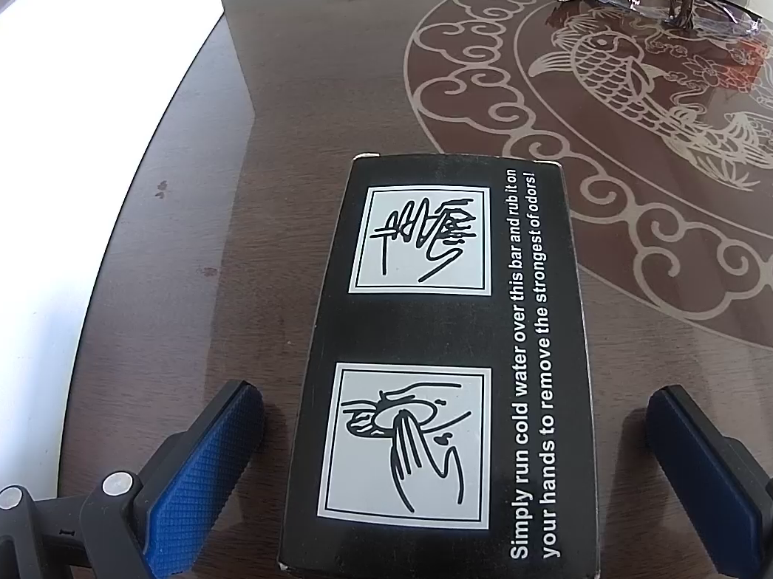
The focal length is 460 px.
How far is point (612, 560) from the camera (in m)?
0.091
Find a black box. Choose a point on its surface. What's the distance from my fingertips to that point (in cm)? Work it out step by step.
Where the fingertips would meet: at (452, 377), depth ≈ 13.1 cm
Black box: at (445, 444), depth ≈ 7.8 cm
Ahead = object depth - fingertip depth = 7.8 - 13.1 = -5.3 cm
Right of the fingertips ≈ -0.1 cm
Down from the fingertips ≈ -0.1 cm
Distance = √(ahead² + right² + down²) = √((-5.3)² + (-0.1)² + (-0.1)²) = 5.3 cm
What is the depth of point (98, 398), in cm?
11.1
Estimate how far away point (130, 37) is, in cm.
15.2
